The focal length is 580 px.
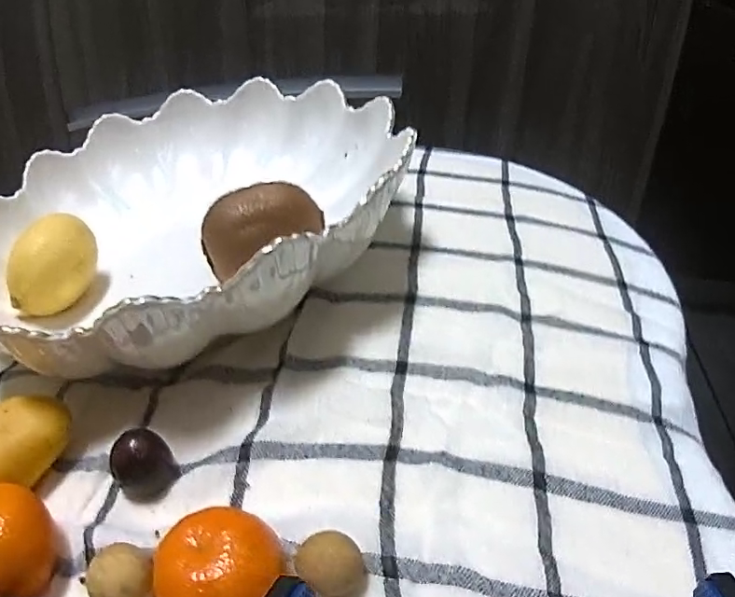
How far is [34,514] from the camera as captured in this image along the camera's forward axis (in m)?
0.185

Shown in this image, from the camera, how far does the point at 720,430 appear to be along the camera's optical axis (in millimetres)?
581

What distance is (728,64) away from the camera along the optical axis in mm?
572

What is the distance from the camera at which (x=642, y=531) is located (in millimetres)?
187

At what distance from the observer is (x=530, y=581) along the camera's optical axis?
0.176 meters

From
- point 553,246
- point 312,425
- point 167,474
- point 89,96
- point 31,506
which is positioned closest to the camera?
point 31,506

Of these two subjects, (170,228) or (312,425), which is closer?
(312,425)

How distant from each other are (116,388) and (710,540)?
282 mm

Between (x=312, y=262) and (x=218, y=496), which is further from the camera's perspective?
(x=312, y=262)

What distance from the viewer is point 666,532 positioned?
18.5 centimetres

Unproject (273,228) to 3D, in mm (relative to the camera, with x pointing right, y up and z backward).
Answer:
(-47, 36, -283)

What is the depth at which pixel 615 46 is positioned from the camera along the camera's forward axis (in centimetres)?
76.1

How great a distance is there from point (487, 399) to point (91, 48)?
0.923 meters

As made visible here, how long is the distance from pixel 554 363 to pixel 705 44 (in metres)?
0.637

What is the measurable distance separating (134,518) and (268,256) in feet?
0.388

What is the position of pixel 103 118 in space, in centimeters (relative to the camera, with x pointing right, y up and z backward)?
(-21.3, 15.0, -40.7)

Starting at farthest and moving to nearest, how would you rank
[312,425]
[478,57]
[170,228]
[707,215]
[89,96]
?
[89,96] → [478,57] → [707,215] → [170,228] → [312,425]

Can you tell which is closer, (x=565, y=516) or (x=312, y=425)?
(x=565, y=516)

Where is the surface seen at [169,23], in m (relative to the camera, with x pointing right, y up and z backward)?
(-0.332, 0.445, -0.807)

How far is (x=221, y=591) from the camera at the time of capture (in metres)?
0.153

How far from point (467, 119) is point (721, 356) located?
1.707 ft

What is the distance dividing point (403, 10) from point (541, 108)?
0.264 meters

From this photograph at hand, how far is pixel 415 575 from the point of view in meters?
0.183
